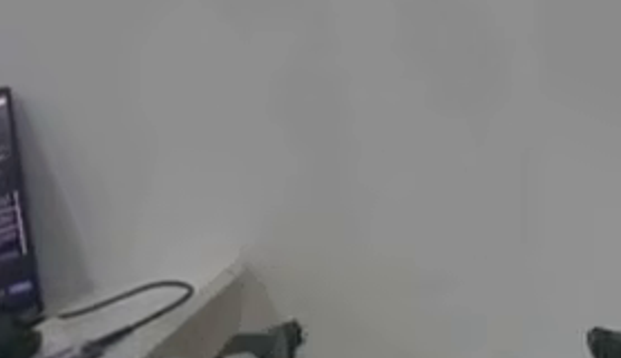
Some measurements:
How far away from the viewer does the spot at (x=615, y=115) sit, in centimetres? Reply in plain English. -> Relative to the camera, the spot at (x=615, y=115) sits at a depth of 68.3 centimetres.
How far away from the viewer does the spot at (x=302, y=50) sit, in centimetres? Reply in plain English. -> Relative to the camera, the spot at (x=302, y=50) sits at a depth of 78.5 centimetres.
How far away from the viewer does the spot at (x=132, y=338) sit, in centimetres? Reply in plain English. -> Relative to the camera, the spot at (x=132, y=338) sits at a depth of 61.1 centimetres.
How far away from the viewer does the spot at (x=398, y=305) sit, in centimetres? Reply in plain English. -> Relative to the camera, the spot at (x=398, y=305) sits at a depth of 77.7 centimetres.
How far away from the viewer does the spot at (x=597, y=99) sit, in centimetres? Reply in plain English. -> Relative to the camera, the spot at (x=597, y=99) sits at a depth of 68.7 centimetres.
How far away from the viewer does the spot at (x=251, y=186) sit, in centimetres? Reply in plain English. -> Relative to the camera, the spot at (x=251, y=186) sits at a depth of 82.1 centimetres.
